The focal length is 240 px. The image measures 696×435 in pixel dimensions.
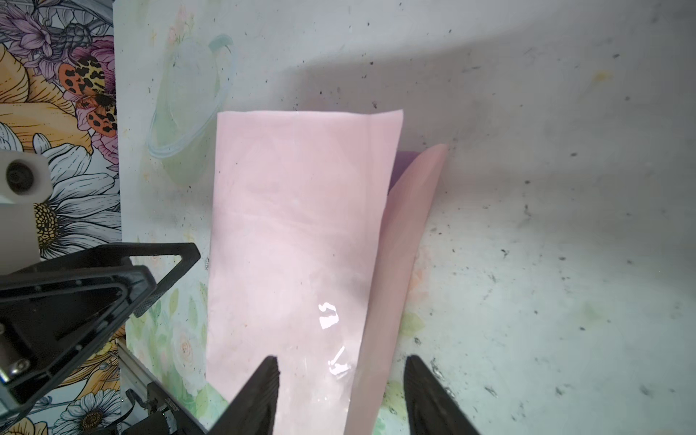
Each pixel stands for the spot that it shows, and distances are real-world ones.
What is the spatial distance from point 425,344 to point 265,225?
0.139 m

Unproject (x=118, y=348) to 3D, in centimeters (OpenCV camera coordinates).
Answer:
(-55.5, 27.3, 60.2)

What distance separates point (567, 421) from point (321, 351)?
0.145 m

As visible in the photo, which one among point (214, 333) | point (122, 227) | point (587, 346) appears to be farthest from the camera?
point (122, 227)

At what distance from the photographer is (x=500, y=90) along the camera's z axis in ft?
0.483

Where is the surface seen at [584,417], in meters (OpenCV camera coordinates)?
(0.134, 0.096, 0.133)

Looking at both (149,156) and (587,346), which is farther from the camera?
(149,156)

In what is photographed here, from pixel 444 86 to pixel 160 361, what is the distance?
0.603 meters

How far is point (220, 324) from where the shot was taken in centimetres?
20.0

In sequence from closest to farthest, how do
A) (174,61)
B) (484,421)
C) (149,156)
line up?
(484,421)
(174,61)
(149,156)

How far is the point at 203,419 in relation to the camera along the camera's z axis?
0.380m

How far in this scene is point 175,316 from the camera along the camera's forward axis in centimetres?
41.3

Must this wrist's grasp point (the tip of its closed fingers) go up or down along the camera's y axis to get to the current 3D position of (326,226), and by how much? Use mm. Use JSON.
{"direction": "up", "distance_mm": 52}

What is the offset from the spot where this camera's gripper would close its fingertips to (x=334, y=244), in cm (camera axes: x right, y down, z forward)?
(-0.3, -4.4, 2.6)

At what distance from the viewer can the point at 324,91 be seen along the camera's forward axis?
219 millimetres

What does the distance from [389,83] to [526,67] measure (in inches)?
3.33

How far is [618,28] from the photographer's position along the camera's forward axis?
0.120 metres

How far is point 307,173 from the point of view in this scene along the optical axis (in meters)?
0.125

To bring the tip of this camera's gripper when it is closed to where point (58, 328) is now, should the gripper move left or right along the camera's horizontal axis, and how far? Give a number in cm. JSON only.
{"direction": "left", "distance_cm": 17.5}

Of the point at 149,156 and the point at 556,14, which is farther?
the point at 149,156

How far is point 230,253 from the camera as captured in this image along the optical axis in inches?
6.55

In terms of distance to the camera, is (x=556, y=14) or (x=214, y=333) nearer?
(x=556, y=14)

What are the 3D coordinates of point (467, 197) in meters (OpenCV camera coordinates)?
(0.082, -0.021, 0.160)

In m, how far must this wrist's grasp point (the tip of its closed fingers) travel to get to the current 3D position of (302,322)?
0.044

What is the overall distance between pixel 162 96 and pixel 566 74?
0.508 m

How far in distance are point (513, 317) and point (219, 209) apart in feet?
0.661

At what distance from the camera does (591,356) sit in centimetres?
13.1
